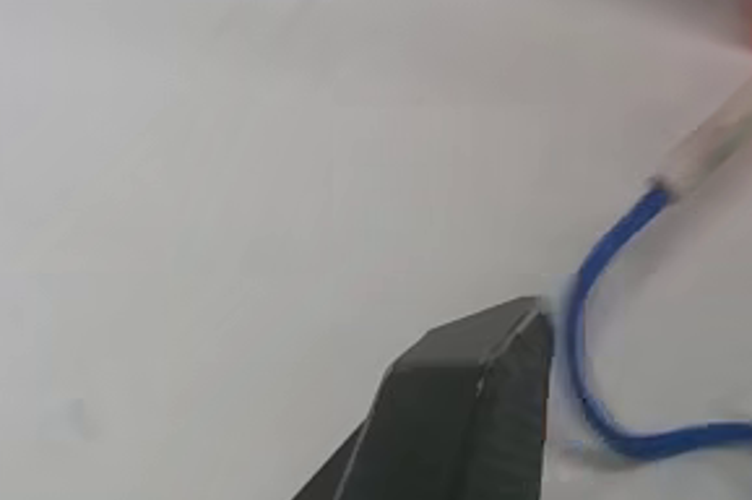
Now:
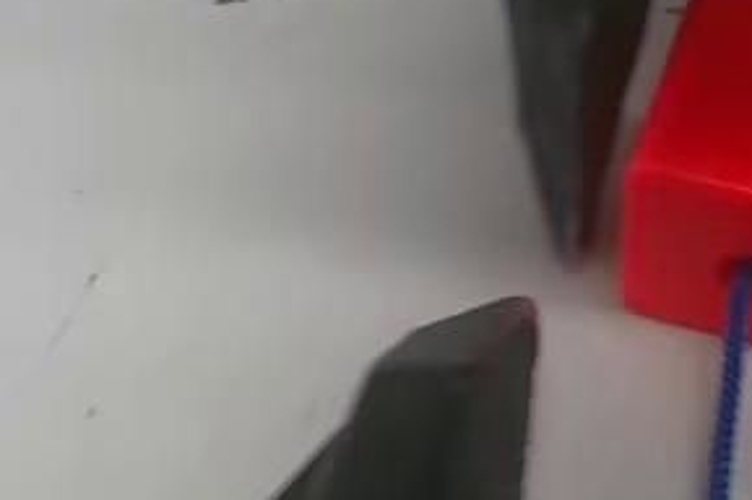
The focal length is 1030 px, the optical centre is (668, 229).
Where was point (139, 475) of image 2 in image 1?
[360, 93]
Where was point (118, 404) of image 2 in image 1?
[344, 45]
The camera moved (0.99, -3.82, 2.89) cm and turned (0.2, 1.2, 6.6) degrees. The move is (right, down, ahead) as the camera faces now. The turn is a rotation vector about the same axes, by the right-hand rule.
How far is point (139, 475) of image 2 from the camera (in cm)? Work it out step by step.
Same point in image 1: (360, 93)
Lens distortion: too large to triangulate
Estimated depth: about 10.6 cm
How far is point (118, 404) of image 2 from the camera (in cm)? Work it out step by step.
Same point in image 1: (344, 45)
Lens distortion: too large to triangulate
Estimated depth: about 11.0 cm
